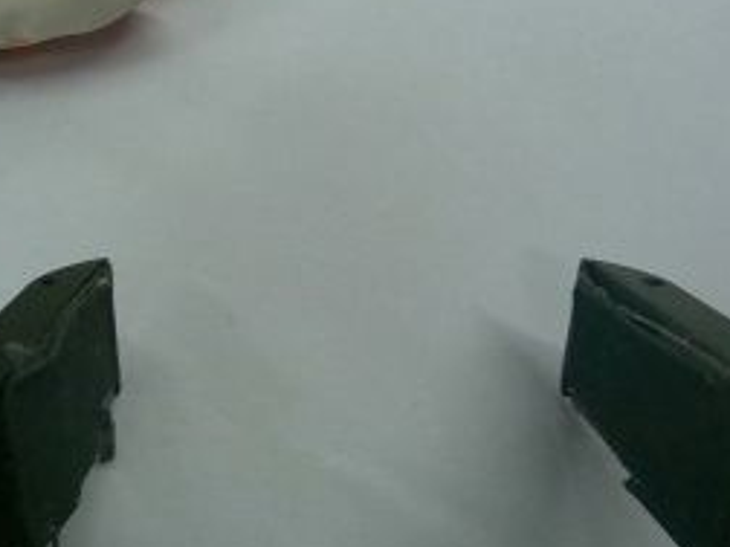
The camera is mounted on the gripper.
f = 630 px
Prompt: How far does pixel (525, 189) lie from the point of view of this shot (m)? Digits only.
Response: 0.152

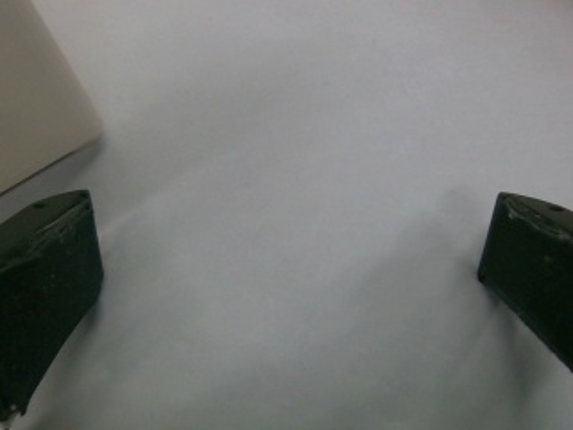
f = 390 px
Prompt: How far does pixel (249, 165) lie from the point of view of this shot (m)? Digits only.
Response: 0.108

